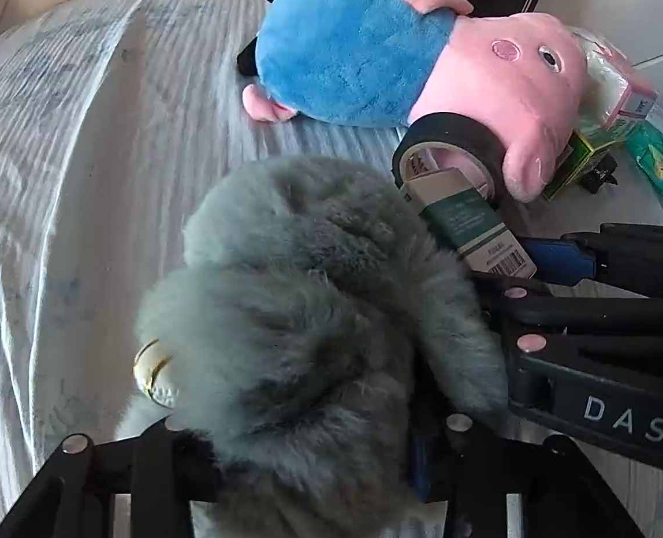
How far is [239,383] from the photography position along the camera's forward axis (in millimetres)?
70

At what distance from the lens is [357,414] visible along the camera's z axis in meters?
0.074

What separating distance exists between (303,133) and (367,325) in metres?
0.149

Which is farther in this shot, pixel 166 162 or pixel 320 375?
pixel 166 162

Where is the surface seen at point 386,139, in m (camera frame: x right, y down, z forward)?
(0.034, -0.079, 0.207)

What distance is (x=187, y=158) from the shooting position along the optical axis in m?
0.178

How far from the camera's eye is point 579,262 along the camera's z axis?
5.00 inches

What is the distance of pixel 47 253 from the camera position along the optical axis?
0.137 metres

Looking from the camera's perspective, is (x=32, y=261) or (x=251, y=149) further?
(x=251, y=149)

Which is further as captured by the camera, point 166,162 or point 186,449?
point 166,162

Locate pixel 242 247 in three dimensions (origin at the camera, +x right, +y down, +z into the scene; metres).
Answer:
(-0.023, -0.005, 0.088)

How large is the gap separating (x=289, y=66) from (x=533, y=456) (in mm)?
201

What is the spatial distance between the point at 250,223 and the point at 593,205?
265 mm

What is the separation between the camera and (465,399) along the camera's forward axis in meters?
0.081

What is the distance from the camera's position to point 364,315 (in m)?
0.086

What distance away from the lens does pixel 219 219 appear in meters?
0.092

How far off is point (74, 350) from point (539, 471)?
16.6 centimetres

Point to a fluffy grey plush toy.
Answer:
(305, 313)
